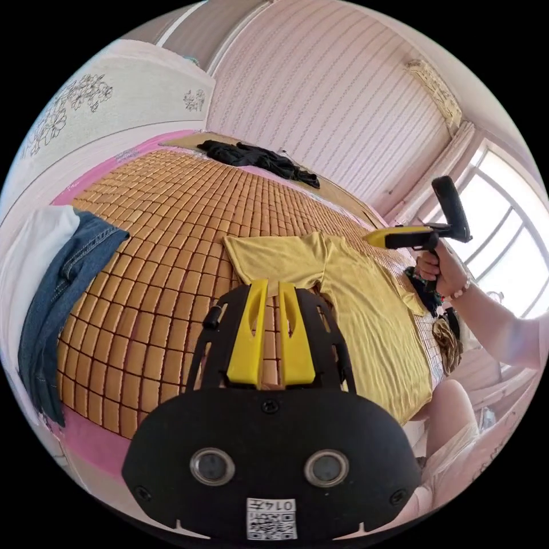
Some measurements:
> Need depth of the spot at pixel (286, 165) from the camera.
0.912m.
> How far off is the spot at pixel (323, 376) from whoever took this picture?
0.061m.
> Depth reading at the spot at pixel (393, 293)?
0.582m.
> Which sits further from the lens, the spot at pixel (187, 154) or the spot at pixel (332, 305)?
The spot at pixel (187, 154).
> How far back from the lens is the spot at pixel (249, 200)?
0.511m.
